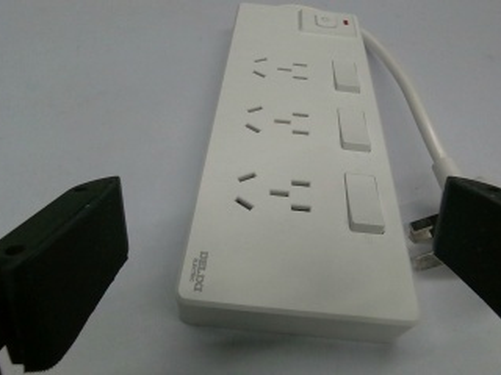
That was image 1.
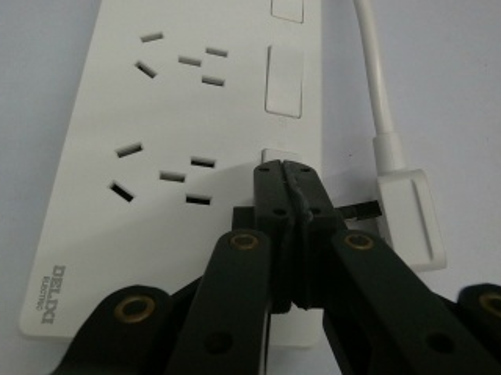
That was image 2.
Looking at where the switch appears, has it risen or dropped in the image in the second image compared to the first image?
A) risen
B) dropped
A)
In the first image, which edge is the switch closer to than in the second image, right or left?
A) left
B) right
B)
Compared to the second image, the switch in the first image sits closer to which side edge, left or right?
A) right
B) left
A)
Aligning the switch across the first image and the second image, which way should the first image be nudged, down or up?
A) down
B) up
B)
